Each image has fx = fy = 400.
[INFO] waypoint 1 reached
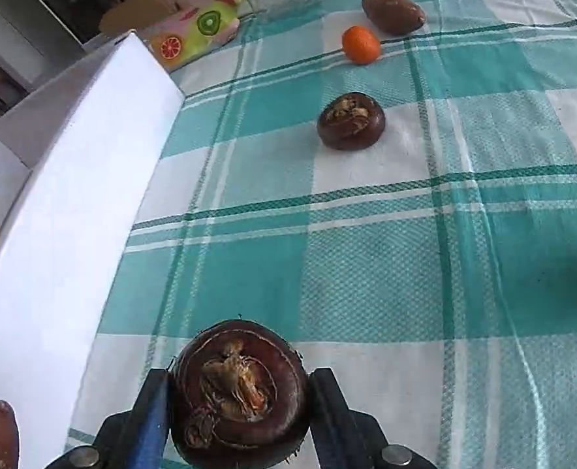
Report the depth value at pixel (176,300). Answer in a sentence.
Pixel (176,300) sits about 25.7 centimetres away.
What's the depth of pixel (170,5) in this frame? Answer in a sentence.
It's 232.4 centimetres away.
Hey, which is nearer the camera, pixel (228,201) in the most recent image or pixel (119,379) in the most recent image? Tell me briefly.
Closer: pixel (119,379) in the most recent image
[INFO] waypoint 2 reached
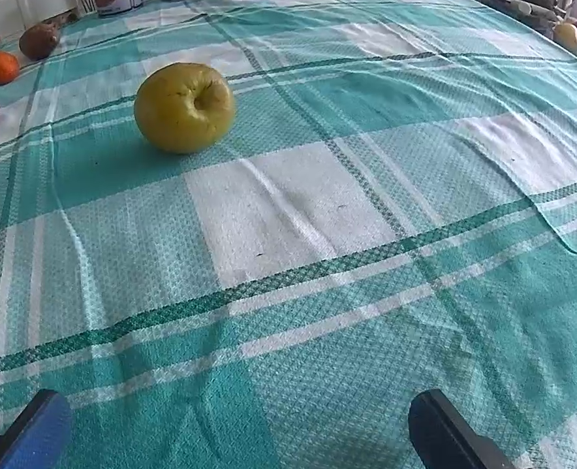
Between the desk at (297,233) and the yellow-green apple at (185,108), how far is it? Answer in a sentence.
My estimate is 7.8 centimetres.
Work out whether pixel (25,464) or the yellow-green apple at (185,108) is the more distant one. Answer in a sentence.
It's the yellow-green apple at (185,108).
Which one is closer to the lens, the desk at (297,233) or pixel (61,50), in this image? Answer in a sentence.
Pretty sure it's the desk at (297,233).
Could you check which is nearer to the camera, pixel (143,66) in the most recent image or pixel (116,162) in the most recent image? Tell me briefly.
Pixel (116,162) in the most recent image.
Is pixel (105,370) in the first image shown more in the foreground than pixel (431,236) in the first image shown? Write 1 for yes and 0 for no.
0
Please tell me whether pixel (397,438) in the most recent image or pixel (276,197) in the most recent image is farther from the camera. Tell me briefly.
Looks like pixel (276,197) in the most recent image.
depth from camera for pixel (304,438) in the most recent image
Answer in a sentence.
The depth is 10.8 centimetres.
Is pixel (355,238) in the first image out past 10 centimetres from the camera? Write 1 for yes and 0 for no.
1
